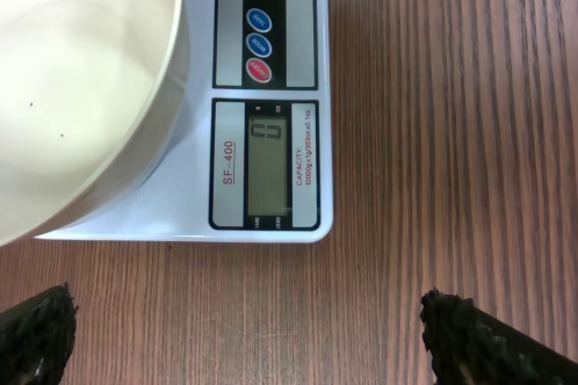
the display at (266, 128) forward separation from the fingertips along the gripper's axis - 0.12 meters
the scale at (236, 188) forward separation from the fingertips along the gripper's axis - 0.10 meters
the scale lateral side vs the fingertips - left
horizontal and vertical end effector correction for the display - right 0.00 meters / up 0.01 meters
